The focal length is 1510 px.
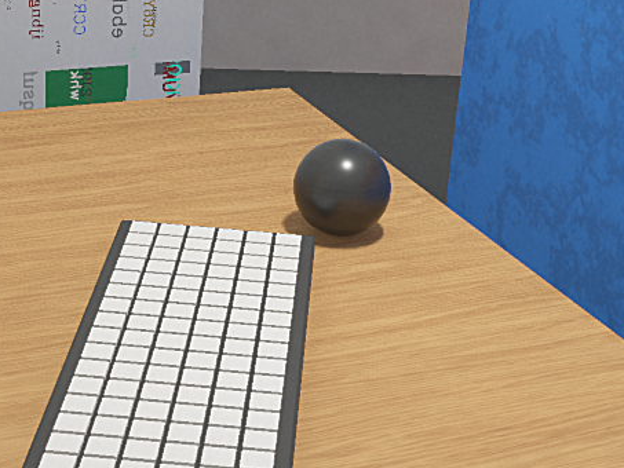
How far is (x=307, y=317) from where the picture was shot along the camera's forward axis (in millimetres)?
909

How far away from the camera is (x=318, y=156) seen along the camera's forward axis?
3.297 ft

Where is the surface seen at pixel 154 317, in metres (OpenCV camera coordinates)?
(-0.091, 0.048, 0.867)

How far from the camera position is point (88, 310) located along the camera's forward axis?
34.46 inches

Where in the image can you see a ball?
(342, 187)

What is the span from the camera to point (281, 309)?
88.9 cm

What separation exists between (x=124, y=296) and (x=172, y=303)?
29mm

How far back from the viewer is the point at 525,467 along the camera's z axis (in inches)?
30.82

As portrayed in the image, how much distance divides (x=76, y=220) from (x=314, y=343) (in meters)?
0.224

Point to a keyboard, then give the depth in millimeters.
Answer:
(171, 409), 781 millimeters

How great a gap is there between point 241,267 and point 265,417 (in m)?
0.182

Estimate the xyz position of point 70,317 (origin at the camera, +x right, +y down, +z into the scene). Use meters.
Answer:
(-0.144, 0.050, 0.896)

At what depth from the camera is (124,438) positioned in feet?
2.468

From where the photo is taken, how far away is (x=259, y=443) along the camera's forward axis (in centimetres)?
75.2

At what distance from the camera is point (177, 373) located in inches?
31.87
